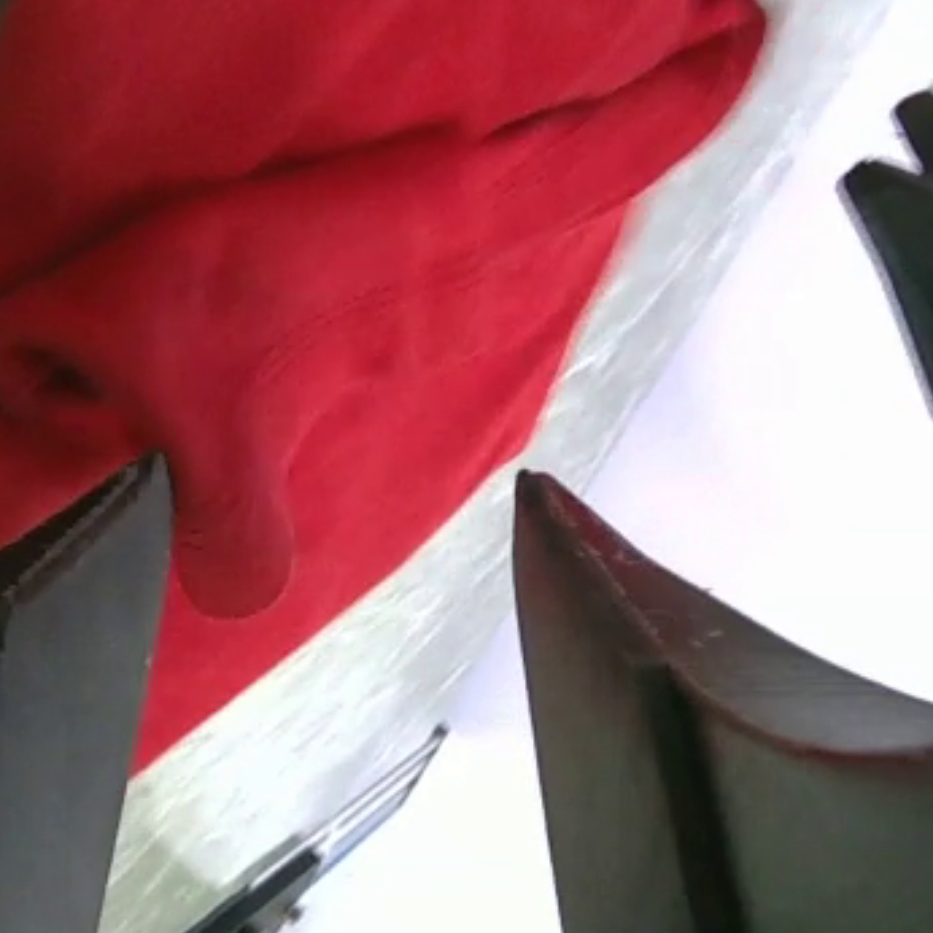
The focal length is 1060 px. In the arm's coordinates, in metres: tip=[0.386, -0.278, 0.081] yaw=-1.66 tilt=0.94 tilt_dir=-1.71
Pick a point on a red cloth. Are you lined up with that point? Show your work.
Red cloth: pixel (376, 4)
Where the gripper would land if lowered straight down: (190, 388)
Error right in the image: about 0.067 m
Error up in the image: about 0.024 m
Image right, in the arm's axes = (cos(yaw), sin(yaw)) = (cos(-1.66), sin(-1.66)) = (-0.089, -0.996)
Image up, in the arm's axes = (-sin(yaw), cos(yaw)) = (0.996, -0.089)
Move = error right * image right + error up * image up = 0.067 * (-0.089, -0.996) + 0.024 * (0.996, -0.089) = (0.018, -0.069) m
Goal = tip + move = (0.386, -0.278) + (0.018, -0.069) = (0.404, -0.347) m
Length of the move = sqrt(0.018^2 + (-0.069)^2) = 0.071 m
Lined up (within 0.02 m)? 0.071 >= 0.02, so no
